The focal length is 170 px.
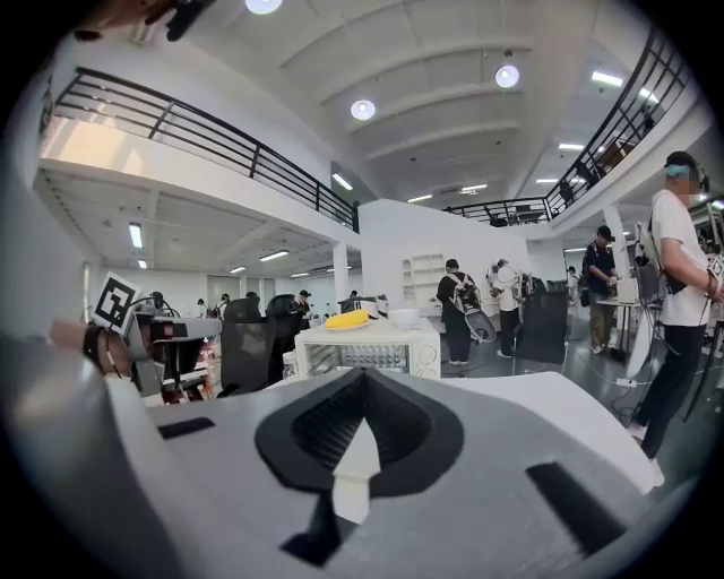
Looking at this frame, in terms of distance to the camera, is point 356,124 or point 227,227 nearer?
point 227,227

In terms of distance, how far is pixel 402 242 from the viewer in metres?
3.942

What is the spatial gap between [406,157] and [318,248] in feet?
13.227

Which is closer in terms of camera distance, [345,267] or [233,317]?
[233,317]

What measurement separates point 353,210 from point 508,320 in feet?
14.658

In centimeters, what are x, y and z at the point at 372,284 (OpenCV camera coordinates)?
(23.2, 2.0, 423.0)

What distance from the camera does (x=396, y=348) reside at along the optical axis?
0.676 m

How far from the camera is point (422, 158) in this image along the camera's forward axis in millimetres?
4597

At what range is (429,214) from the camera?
12.154ft

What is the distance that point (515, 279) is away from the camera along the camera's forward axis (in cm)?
197.7

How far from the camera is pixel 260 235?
3.151 m

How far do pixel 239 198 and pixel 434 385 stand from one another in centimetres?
267.6

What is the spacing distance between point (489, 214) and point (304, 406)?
19.880 ft

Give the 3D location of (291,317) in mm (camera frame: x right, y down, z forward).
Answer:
(-625, 292, 1392)

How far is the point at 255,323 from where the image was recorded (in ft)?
3.388

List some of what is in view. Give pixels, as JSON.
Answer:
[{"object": "oven", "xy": [368, 348]}]

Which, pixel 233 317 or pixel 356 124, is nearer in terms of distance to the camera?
pixel 233 317

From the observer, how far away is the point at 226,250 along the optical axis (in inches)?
144.39
